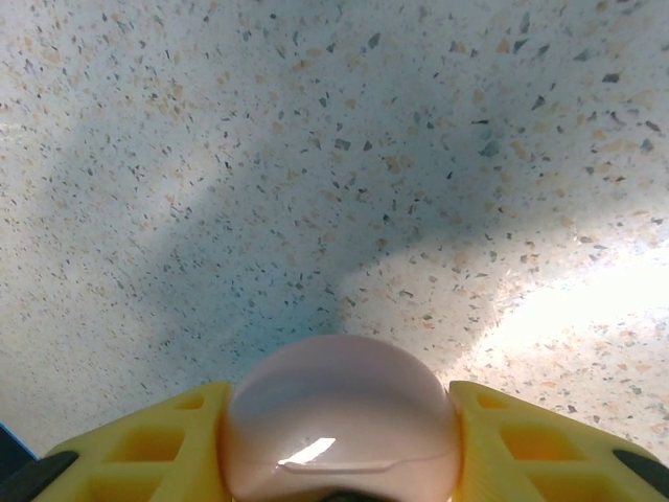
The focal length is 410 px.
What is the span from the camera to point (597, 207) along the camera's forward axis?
0.097 m

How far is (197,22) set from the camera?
4.64 inches

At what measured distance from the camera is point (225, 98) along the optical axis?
4.99 inches

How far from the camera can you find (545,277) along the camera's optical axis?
111 millimetres

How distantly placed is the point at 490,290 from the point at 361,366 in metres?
0.059

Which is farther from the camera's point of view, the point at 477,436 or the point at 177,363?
the point at 177,363

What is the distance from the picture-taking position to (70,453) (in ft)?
0.207

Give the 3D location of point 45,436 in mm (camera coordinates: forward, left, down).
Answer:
(440, 316, 197)

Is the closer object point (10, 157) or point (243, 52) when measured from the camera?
point (243, 52)

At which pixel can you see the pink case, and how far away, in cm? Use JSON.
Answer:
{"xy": [340, 413], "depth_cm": 7.2}

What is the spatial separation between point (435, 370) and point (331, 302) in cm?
4.4

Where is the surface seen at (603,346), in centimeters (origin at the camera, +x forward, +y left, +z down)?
(11.4, -7.5, 2.6)

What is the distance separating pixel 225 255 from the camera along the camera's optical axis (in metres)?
0.163

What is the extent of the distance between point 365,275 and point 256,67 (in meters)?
0.072

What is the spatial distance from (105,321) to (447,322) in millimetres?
204

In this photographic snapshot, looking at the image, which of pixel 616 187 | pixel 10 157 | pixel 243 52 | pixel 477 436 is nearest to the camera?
pixel 477 436

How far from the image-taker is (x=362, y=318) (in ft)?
0.487

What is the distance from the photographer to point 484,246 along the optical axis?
114mm

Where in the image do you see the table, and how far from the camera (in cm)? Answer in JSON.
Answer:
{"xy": [314, 157], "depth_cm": 12.4}
